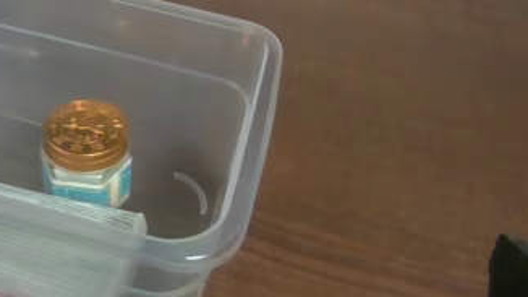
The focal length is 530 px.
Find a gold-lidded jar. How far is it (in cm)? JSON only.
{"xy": [88, 159], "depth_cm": 23.3}
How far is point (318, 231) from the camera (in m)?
0.282
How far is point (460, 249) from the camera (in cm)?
28.4
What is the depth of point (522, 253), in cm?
8.2
